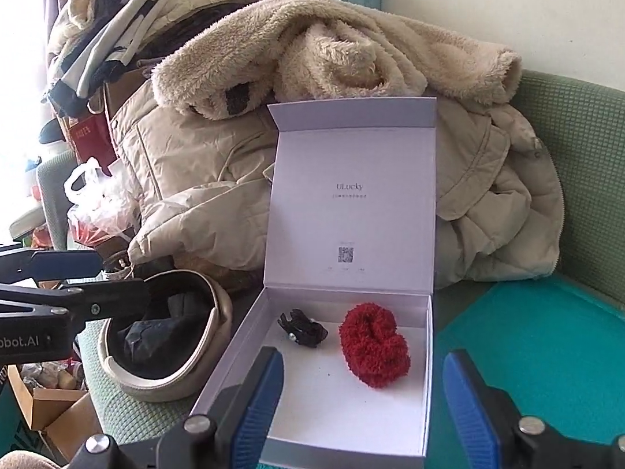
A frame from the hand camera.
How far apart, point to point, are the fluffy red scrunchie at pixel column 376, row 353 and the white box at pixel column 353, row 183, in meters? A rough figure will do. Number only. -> 0.22
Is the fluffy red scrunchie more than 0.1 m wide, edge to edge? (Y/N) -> N
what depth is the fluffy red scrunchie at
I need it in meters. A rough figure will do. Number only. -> 0.37
